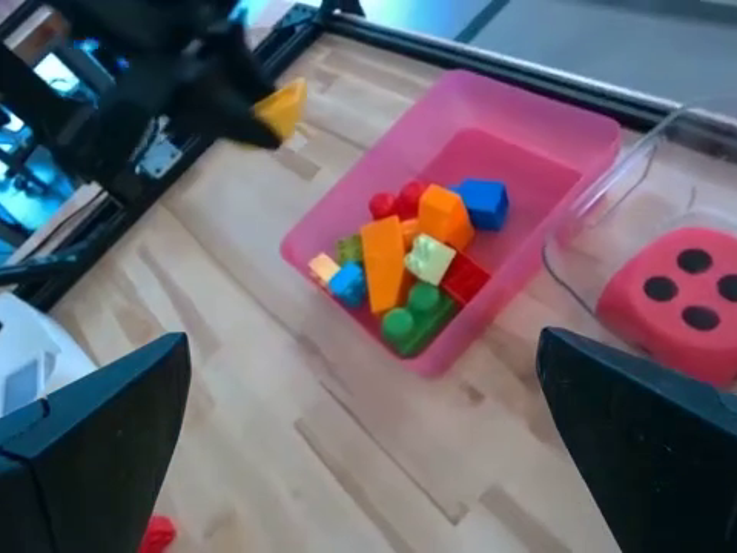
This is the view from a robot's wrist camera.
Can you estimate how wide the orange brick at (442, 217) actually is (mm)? Approximately 39 mm.
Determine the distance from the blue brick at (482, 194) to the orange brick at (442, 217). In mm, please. It's about 54 mm.
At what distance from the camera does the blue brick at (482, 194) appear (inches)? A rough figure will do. I'd estimate 17 in.
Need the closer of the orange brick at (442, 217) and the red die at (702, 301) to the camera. The red die is closer.
